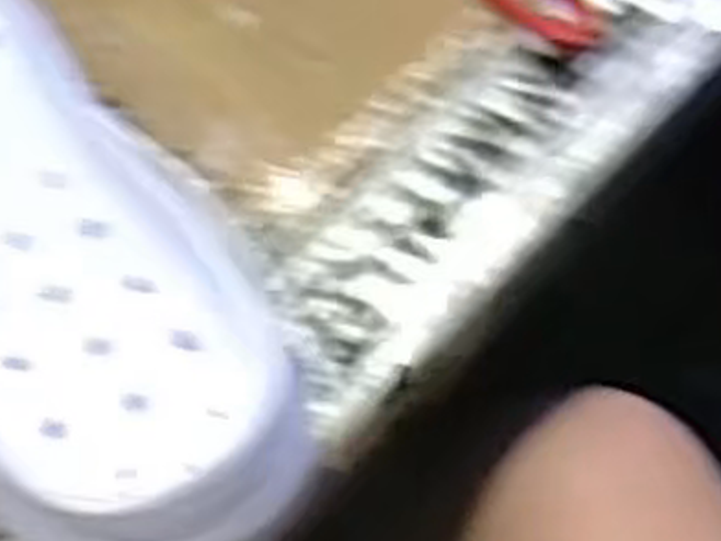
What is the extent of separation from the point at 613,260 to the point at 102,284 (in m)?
0.911

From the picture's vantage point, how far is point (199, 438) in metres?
0.339

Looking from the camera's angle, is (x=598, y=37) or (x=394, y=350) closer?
(x=394, y=350)

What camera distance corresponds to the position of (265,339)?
352 mm

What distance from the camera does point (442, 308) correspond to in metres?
0.423

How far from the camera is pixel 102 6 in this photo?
1.499 feet

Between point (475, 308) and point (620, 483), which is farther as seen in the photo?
point (620, 483)

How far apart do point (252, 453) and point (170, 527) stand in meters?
0.024

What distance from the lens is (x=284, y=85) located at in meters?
0.454

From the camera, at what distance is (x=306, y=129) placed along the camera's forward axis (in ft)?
1.468

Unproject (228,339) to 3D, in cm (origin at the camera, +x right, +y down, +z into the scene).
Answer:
(-3.2, 1.7, 35.2)

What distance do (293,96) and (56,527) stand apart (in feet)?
0.597

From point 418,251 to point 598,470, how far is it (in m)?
0.107

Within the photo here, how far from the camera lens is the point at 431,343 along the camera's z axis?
42.0 centimetres

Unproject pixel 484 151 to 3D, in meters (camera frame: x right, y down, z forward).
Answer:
(0.038, -0.036, 0.448)

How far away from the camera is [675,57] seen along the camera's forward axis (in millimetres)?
465

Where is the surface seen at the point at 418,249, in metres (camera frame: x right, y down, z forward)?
(0.017, -0.006, 0.432)

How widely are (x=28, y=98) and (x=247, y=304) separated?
0.090 m

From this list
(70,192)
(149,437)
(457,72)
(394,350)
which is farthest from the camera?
(457,72)

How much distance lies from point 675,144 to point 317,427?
85.6 cm

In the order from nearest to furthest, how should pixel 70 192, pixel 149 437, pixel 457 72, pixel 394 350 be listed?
pixel 149 437 < pixel 70 192 < pixel 394 350 < pixel 457 72

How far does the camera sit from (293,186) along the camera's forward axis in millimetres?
437
